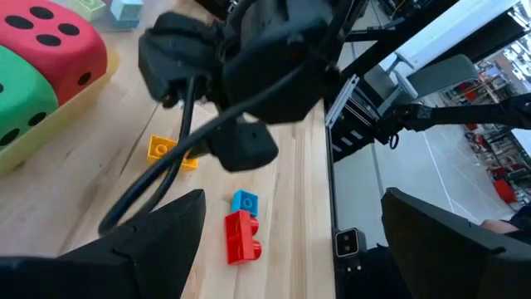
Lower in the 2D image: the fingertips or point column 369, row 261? point column 369, row 261
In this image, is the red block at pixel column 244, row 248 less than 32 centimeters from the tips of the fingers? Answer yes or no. yes
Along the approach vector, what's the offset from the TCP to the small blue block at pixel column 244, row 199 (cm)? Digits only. 23.6
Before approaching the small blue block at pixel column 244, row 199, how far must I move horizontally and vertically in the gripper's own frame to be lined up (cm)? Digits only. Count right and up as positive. -4.4, -13.7
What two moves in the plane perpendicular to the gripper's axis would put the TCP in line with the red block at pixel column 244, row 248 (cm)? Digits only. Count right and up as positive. -3.9, -16.8
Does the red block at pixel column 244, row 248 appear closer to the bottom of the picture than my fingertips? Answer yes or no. yes
